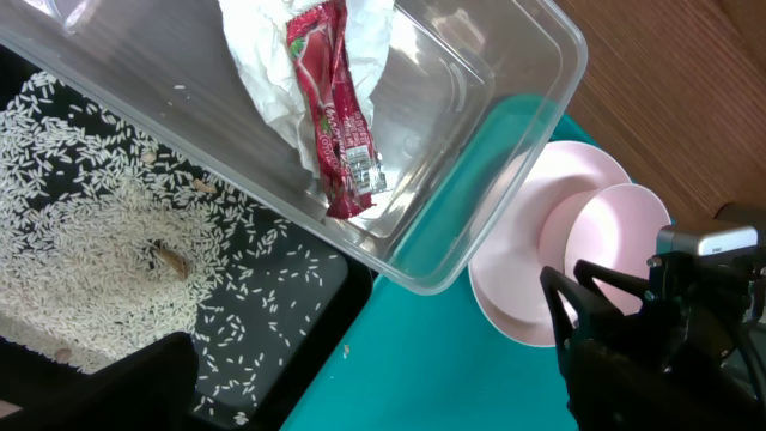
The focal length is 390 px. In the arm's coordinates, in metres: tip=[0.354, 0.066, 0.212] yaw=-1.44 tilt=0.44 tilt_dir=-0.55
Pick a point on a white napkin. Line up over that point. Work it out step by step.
White napkin: pixel (256, 18)
Where the gripper would land: (302, 228)
Offset right in the image ≈ -0.030 m
Offset up in the image ≈ 0.137 m
Image right, in the arm's axes = (cos(yaw), sin(yaw)) = (cos(-1.44), sin(-1.44)) = (0.130, -0.991)
Image up, in the arm's axes = (-sin(yaw), cos(yaw)) = (0.991, 0.130)
Move = offset right × image right + offset up × image up = -0.030 × (0.130, -0.991) + 0.137 × (0.991, 0.130) = (0.132, 0.048) m
New position = tip + move = (0.354, 0.066) + (0.132, 0.048) = (0.486, 0.114) m
Length of the move = √(0.132² + 0.048²) = 0.140 m
Lined up to begin with (within 0.02 m)? 0.140 ≥ 0.02, so no
